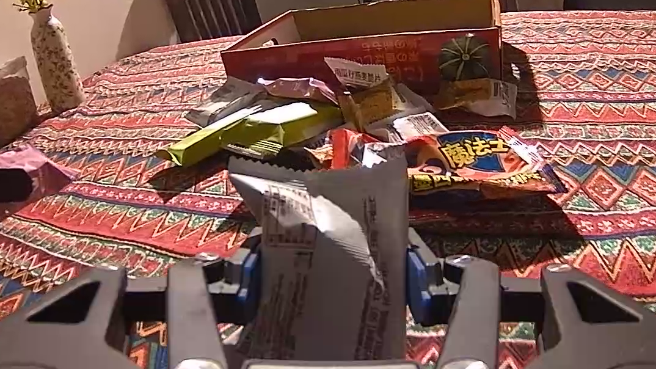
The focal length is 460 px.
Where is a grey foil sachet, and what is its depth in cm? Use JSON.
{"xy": [327, 240], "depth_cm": 11.3}
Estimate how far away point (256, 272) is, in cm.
10.9
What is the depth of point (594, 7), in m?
1.884
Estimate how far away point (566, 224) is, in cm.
25.3
